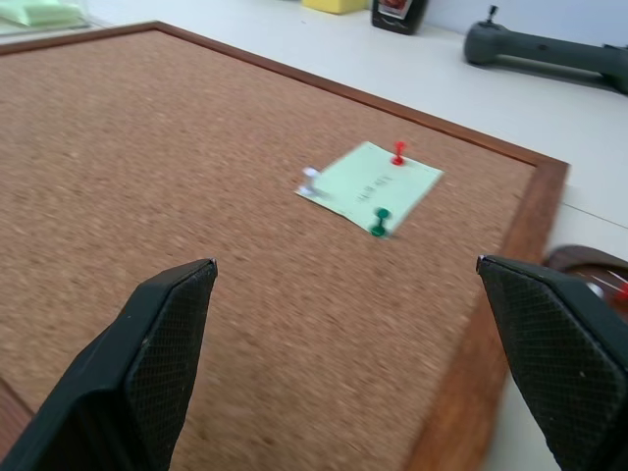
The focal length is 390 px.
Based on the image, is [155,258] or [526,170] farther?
[526,170]

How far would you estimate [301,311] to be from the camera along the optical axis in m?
0.136

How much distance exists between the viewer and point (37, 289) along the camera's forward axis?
0.130m

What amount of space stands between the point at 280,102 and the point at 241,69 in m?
0.070

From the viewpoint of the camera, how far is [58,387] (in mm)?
56

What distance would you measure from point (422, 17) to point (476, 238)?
1.509ft

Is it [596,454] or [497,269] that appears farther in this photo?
[497,269]

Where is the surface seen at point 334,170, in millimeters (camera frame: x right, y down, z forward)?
(12, -37, 210)

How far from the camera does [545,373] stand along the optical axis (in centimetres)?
7.4

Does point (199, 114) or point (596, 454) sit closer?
point (596, 454)

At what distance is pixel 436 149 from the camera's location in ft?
0.804

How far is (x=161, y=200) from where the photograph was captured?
0.173 metres

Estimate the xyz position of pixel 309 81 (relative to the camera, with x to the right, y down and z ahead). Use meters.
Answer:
(-0.002, -0.124, 0.305)

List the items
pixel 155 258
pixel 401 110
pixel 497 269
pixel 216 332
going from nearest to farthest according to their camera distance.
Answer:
pixel 497 269, pixel 216 332, pixel 155 258, pixel 401 110

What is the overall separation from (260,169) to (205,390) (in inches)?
4.79

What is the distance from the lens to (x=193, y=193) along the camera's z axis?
0.180 metres

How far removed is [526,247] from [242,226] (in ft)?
0.423

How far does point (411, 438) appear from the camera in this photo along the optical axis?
0.107 metres

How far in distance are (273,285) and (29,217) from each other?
4.16 inches

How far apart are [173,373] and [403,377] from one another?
0.077 meters

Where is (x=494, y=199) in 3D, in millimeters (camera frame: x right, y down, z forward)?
(99, -21, 209)

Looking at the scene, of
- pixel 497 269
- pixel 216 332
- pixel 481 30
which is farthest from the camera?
pixel 481 30

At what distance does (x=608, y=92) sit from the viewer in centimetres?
43.2
